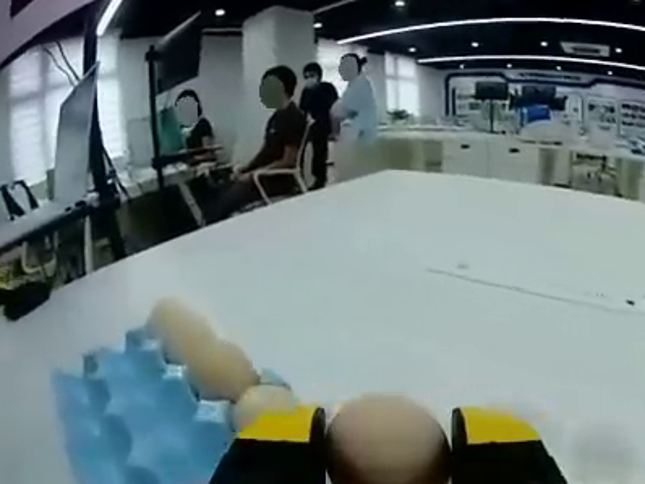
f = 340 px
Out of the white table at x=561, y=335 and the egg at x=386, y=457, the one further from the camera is the white table.
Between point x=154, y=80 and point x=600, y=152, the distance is 296 cm.
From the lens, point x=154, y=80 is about 153 cm away.
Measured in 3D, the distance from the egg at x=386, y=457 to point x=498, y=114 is 593 cm.
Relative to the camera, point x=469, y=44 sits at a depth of 478 cm.
